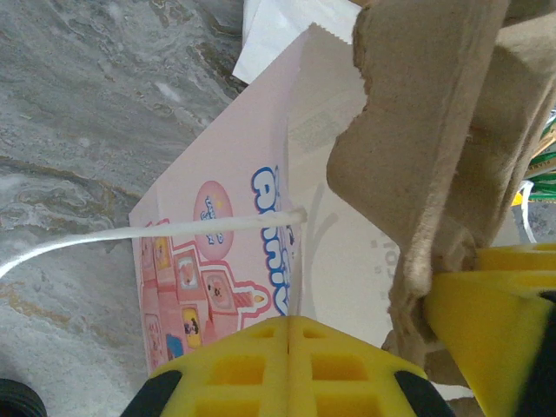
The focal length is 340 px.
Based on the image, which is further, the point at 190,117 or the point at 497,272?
the point at 190,117

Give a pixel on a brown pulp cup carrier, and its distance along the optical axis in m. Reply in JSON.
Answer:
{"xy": [417, 130], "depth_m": 0.076}

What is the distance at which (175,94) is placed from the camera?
1.350 feet

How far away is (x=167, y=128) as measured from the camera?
39.5 centimetres

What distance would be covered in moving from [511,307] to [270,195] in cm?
6.8

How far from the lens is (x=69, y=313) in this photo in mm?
306

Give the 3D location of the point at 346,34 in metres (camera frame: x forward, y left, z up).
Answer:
(0.562, -0.106, 0.290)

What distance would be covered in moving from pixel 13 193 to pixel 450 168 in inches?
14.42

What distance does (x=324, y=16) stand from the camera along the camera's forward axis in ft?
1.788

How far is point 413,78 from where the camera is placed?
0.251 ft

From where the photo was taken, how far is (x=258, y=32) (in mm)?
412

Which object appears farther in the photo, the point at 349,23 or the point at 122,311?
the point at 349,23

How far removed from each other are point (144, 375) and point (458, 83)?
0.357 metres

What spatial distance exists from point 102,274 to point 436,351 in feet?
1.026

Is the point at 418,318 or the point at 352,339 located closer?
the point at 352,339

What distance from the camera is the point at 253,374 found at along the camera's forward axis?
70 millimetres

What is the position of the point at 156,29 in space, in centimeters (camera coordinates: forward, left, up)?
(41.9, 15.6, 22.3)

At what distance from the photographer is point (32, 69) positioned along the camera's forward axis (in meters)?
0.339
